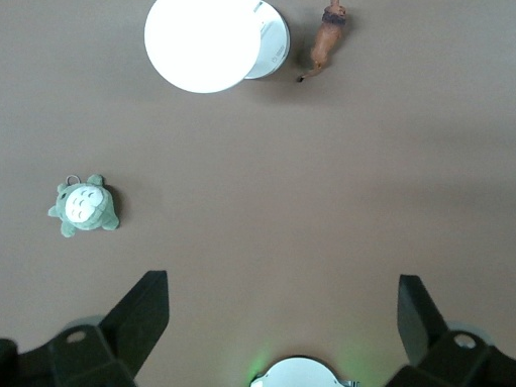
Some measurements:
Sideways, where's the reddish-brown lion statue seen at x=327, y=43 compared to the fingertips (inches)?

I'd say 1.5 inches to the right.

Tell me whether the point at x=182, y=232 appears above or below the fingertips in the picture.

The point at x=182, y=232 appears above the fingertips in the picture.

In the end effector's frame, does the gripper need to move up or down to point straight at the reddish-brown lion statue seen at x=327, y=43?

It's up.

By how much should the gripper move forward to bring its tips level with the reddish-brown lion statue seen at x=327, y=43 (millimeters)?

Roughly 404 millimeters ahead of the tips.

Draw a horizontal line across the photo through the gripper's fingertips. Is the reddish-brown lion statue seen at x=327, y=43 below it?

No.

